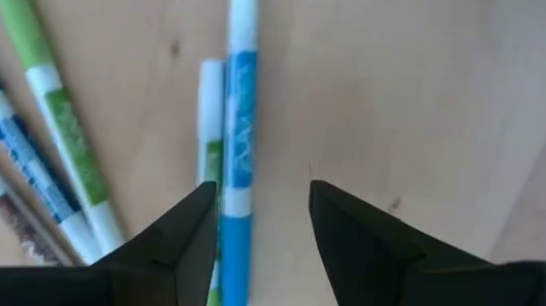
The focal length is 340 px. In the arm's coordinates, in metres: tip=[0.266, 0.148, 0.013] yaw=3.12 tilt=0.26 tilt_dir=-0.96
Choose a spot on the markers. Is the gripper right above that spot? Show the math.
Markers: at (236, 131)
Going straight down, the gripper lands at: (262, 181)
Gap right in the image ≈ -0.007 m
Gap up in the image ≈ 0.020 m
Image right, in the arm's axes = (cos(yaw), sin(yaw)) = (cos(3.12), sin(3.12)) = (-1.000, 0.022)
Image up, in the arm's axes = (-sin(yaw), cos(yaw)) = (-0.022, -1.000)
Move = gap right × image right + gap up × image up = -0.007 × (-1.000, 0.022) + 0.020 × (-0.022, -1.000) = (0.007, -0.020) m
New position = tip + move = (0.266, 0.148) + (0.007, -0.020) = (0.273, 0.128) m
Length of the move = √(0.007² + (-0.020)²) = 0.021 m
Lined up (within 0.02 m)? 0.021 ≥ 0.02, so no
